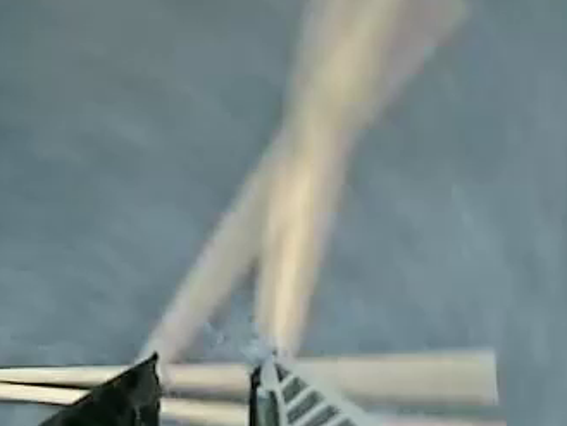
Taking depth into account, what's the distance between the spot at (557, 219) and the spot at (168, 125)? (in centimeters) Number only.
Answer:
13.1
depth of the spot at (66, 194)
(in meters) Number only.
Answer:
0.285
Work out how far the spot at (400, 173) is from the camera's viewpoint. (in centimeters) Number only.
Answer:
25.7
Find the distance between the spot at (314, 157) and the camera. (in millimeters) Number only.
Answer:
263
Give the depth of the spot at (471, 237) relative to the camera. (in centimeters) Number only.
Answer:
25.2
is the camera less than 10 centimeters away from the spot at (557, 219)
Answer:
No
